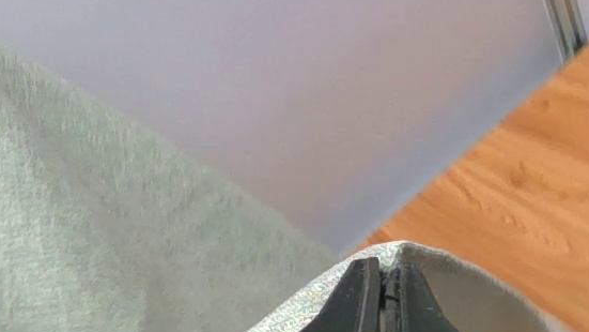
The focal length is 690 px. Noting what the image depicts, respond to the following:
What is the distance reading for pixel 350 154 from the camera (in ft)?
3.041

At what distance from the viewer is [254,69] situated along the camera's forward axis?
82.9 cm

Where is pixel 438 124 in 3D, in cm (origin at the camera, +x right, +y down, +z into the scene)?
(20.9, -5.9, 97.7)

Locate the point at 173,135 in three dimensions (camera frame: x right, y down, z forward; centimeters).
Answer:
(-13.4, -3.4, 81.4)

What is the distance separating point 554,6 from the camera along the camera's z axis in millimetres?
984

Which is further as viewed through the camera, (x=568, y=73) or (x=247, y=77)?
(x=568, y=73)

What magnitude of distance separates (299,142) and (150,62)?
0.214 meters

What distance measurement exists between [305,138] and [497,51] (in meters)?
0.324

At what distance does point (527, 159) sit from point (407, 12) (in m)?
0.245

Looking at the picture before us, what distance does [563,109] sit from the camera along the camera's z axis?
2.878 ft

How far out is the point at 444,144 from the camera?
99.0cm

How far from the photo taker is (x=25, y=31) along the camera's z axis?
71.1cm

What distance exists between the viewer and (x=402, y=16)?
2.926ft

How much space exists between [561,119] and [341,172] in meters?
0.299

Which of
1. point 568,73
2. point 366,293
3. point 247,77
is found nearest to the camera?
point 366,293

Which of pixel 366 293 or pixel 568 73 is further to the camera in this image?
pixel 568 73

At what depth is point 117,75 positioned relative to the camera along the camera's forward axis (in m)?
0.764

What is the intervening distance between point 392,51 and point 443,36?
82 millimetres

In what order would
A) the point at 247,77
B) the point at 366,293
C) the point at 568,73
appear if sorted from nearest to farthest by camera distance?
1. the point at 366,293
2. the point at 247,77
3. the point at 568,73

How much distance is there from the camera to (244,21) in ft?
2.643

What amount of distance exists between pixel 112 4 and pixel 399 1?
353 mm

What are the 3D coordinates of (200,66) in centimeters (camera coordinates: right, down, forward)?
(-10.2, -11.0, 80.0)
